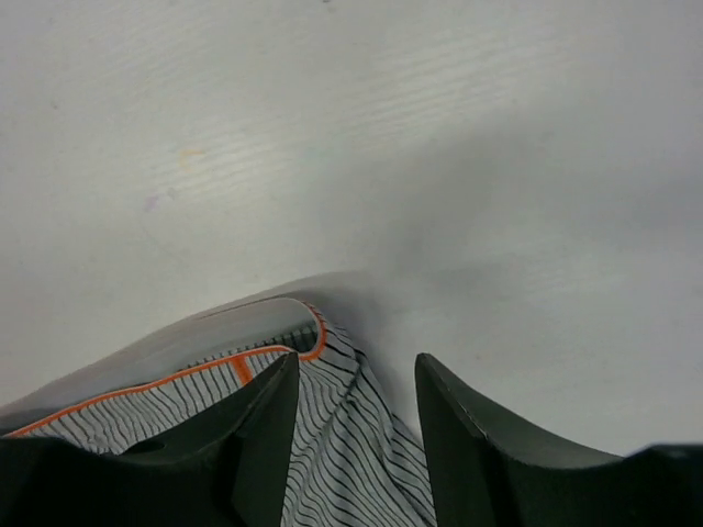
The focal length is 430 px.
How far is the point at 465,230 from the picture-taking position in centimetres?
20.2

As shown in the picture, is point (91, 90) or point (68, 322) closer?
point (91, 90)

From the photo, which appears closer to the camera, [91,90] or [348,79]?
[348,79]

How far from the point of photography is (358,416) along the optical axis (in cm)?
23.8

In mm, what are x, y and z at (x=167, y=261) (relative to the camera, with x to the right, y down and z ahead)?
(-110, -5, 246)

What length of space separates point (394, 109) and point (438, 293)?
3.54 inches

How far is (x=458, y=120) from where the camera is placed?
7.36 inches

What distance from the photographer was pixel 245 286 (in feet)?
0.79

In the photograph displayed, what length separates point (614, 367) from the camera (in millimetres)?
208

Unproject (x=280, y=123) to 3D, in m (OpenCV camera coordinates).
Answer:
(-0.038, -0.070, 0.205)

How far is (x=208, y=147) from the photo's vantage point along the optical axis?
217mm

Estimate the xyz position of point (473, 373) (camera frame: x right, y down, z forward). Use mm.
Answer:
(60, 54, 226)

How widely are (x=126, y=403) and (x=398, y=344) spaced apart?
0.601 ft

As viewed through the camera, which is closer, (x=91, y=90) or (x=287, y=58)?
(x=287, y=58)

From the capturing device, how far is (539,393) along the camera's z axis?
22.2 cm

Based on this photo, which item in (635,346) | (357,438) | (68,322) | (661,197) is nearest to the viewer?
(661,197)

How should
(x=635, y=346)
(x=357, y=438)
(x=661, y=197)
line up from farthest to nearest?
(x=357, y=438) > (x=635, y=346) > (x=661, y=197)

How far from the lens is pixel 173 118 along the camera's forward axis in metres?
0.22

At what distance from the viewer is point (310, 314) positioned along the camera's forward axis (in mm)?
232

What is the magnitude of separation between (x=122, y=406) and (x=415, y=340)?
197mm

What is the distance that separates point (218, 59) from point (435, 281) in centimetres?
14.8

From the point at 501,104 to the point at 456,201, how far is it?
0.147 feet

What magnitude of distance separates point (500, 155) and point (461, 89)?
0.03 m
